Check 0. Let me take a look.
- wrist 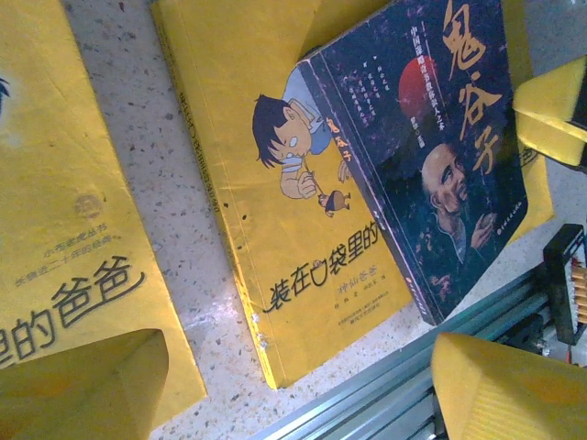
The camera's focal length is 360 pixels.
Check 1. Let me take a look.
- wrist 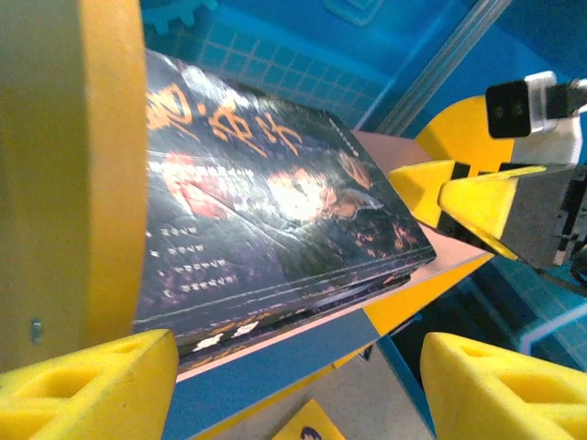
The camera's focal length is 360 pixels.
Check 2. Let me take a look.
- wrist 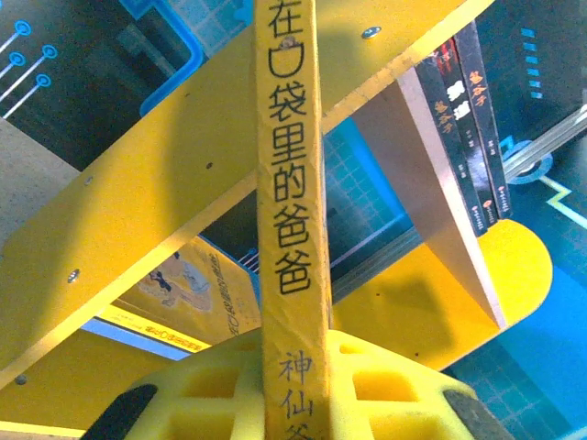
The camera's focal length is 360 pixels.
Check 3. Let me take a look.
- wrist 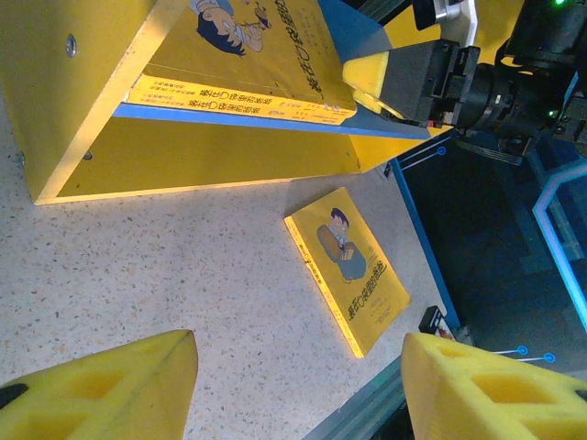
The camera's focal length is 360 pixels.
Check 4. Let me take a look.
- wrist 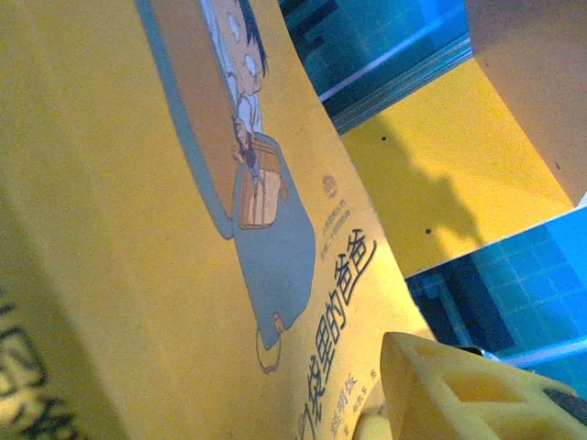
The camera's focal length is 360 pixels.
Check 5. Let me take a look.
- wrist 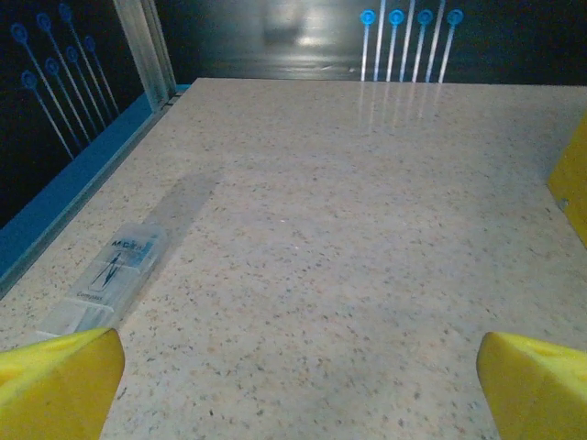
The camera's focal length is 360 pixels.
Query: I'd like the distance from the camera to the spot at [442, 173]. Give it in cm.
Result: 35.8 centimetres
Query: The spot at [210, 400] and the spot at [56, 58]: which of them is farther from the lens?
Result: the spot at [56, 58]
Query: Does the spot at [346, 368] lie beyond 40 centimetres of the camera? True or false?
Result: false
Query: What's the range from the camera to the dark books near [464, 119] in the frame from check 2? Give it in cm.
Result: 24.4 centimetres
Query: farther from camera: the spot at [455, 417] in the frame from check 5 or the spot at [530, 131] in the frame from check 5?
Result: the spot at [530, 131] in the frame from check 5
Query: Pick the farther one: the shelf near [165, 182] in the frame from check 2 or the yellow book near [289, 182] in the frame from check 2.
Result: the shelf
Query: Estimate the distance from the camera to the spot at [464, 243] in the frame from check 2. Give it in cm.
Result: 34.4 centimetres
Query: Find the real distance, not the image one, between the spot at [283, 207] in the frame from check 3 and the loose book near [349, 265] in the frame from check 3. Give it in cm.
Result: 12.6 centimetres
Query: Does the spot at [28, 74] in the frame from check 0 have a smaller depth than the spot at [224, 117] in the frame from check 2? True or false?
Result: true
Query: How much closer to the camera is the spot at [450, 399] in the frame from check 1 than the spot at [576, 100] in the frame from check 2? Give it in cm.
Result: 73.9 centimetres
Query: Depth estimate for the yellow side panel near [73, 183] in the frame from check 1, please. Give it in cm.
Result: 8.1 centimetres
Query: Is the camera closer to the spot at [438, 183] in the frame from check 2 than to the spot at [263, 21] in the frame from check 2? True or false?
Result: false
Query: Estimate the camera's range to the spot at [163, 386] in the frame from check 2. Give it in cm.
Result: 6.3 centimetres
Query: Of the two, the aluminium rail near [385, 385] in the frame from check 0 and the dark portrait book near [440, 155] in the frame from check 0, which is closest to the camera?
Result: the dark portrait book
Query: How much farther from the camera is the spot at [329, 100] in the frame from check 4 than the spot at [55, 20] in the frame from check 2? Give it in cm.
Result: 21.4 centimetres
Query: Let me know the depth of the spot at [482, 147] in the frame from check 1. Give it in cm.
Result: 47.9 centimetres
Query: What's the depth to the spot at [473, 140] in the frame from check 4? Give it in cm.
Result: 38.1 centimetres
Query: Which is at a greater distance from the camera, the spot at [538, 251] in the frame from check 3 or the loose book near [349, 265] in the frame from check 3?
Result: the spot at [538, 251] in the frame from check 3
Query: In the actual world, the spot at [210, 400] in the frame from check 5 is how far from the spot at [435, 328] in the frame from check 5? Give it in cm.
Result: 15.0 centimetres
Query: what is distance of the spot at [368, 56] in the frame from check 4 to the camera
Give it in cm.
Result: 62.1 centimetres
